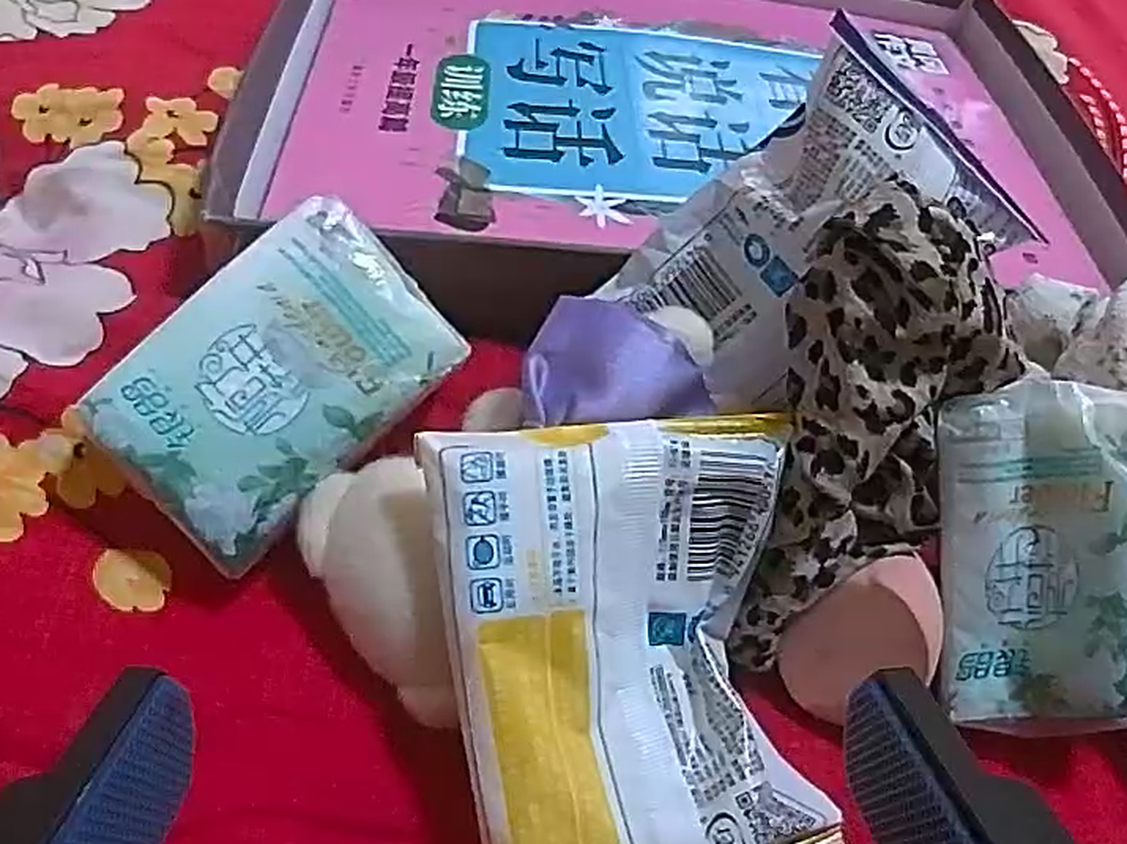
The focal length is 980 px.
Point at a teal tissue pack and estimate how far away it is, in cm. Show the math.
Location: (303, 345)
Edges: (151, 496), (395, 260)
Size in the image = √((395 - 151)² + (496 - 260)²) = 339 px
Real size ≈ 7.6 cm
Distance = focal length × real size / size in the image = 980 × 7.6 / 339 = 22.0 cm
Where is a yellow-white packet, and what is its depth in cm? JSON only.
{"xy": [601, 551], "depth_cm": 18.5}
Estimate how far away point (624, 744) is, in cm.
18.7
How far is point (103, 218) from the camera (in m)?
0.275
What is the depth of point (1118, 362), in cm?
21.0
